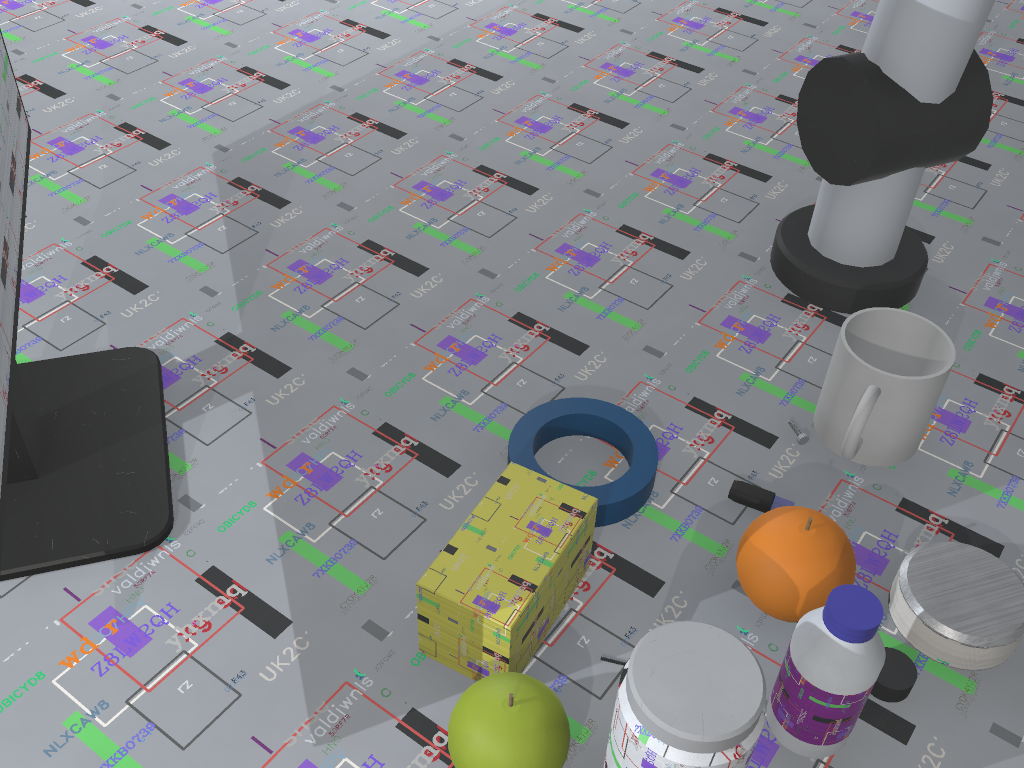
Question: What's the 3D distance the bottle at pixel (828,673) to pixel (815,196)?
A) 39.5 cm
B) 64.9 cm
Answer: B)

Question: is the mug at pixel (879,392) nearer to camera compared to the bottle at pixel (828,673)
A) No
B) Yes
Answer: A)

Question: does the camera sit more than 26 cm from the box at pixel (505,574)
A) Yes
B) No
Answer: A)

